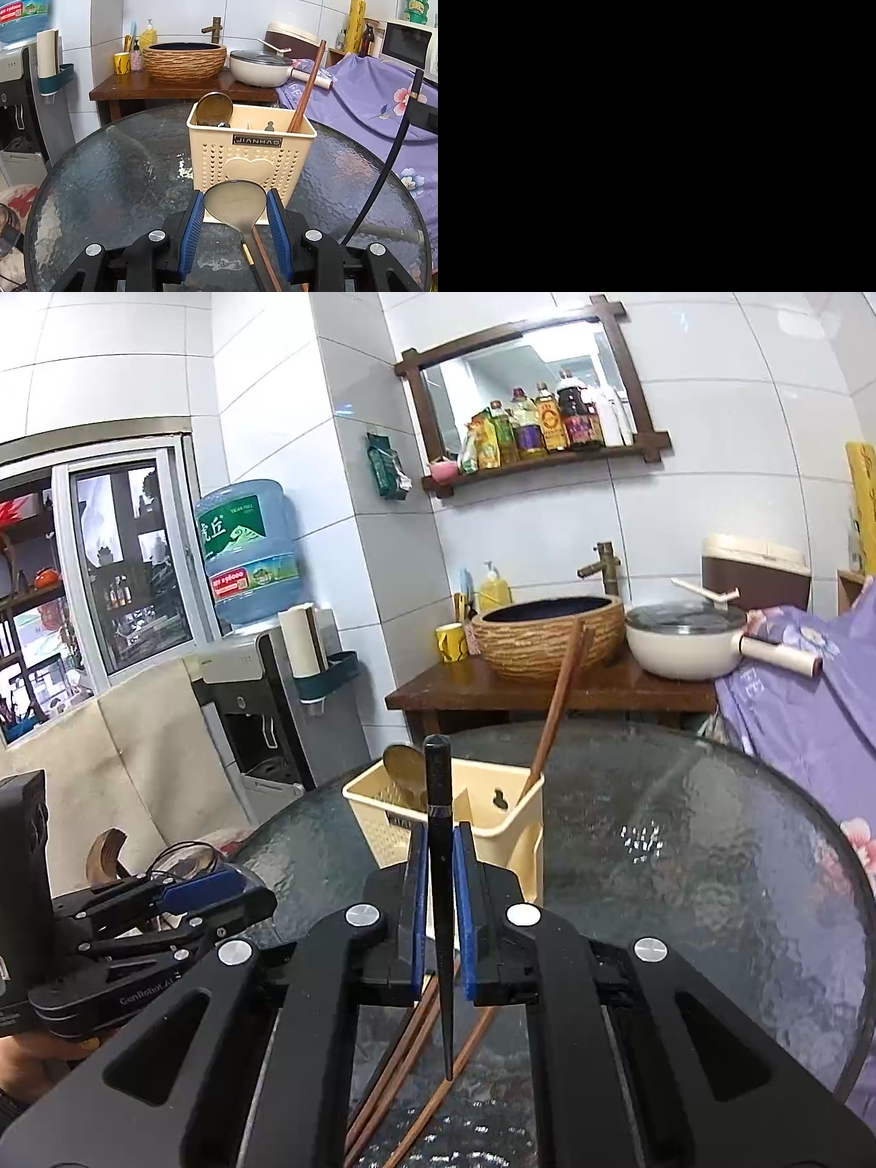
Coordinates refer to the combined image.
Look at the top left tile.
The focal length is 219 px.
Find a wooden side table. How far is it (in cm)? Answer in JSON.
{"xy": [166, 87], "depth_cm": 81.4}
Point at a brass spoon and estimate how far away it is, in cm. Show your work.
Location: (214, 108)
Opposite edges: (195, 109), (233, 109)
Size in pixels = 233 - 195 = 38 px
Physical size ~ 4.6 cm
Distance from the camera = focal length * physical size / size in pixels = 219 * 4.6 / 38 = 26.5 cm
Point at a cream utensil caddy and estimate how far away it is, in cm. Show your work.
Location: (251, 155)
Opposite edges: (189, 141), (306, 159)
Size in pixels = sqrt((306 - 189)**2 + (159 - 141)**2) = 118 px
Physical size ~ 13.3 cm
Distance from the camera = focal length * physical size / size in pixels = 219 * 13.3 / 118 = 24.7 cm
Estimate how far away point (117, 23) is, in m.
0.915
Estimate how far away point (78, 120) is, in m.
0.835
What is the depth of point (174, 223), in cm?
9.1
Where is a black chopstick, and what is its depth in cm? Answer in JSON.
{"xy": [390, 162], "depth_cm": 14.7}
